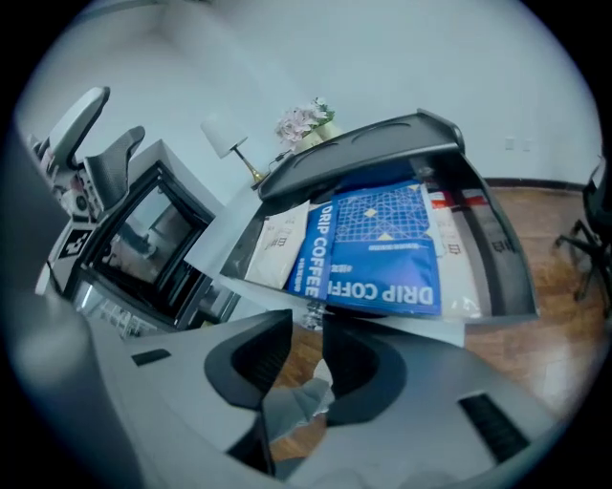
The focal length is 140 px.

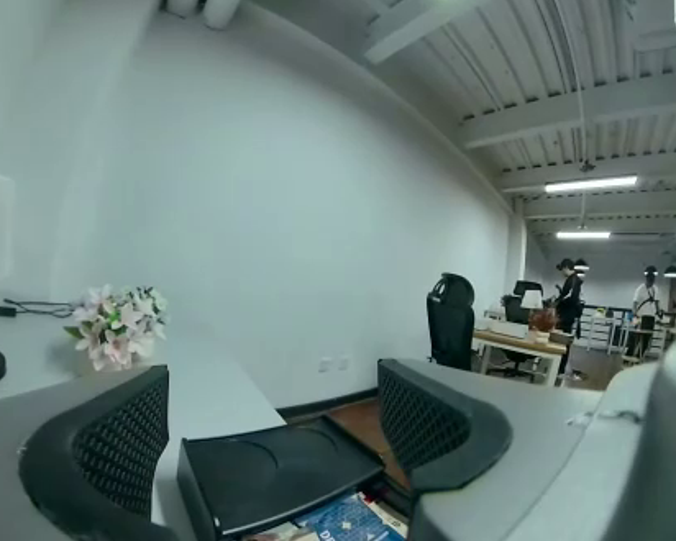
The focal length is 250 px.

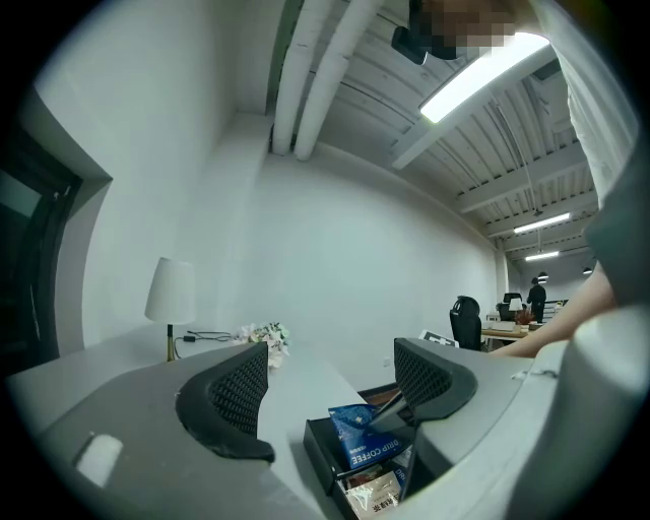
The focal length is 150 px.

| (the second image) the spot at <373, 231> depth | 68.3 inches. |
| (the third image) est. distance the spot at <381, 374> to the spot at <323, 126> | 103.6 inches. |
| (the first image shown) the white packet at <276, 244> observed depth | 5.8 inches. |
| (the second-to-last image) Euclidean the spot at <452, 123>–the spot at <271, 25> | 77.7 inches. |
